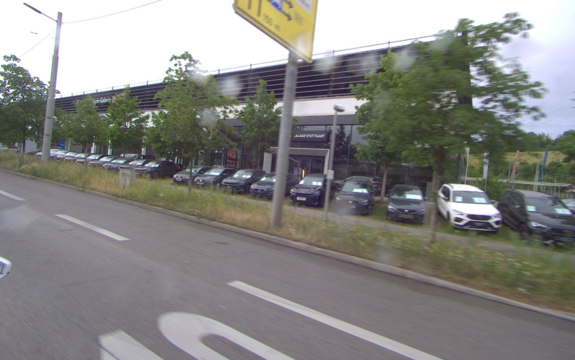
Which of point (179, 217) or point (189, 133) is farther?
point (189, 133)

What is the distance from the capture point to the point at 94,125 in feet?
57.3

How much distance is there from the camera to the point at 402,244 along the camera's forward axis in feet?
24.5

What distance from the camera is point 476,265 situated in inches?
251

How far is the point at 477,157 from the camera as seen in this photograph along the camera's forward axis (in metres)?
7.95

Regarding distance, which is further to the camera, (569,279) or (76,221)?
(76,221)

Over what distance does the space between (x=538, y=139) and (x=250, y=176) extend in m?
15.5

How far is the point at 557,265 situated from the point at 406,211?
635cm

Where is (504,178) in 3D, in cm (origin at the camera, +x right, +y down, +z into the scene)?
(3505, -156, 4807)

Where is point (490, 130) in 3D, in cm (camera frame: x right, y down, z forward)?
(437, -119, 638)

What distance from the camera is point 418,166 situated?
309 inches

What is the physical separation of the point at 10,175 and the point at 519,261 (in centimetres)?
2581

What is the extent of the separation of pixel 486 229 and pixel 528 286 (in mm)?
6839

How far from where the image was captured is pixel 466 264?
6445 mm

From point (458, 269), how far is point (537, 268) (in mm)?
1774

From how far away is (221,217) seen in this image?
9705 millimetres

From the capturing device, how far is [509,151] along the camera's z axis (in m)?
7.41

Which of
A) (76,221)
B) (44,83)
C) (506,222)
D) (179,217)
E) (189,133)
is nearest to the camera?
(76,221)

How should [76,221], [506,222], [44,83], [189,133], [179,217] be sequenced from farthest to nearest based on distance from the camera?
[44,83], [506,222], [189,133], [179,217], [76,221]

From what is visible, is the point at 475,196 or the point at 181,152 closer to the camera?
the point at 475,196

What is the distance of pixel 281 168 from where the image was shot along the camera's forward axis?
28.7 feet

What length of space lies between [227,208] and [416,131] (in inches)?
264

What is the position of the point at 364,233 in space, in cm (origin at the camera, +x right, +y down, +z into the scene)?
(216, 125, 838)
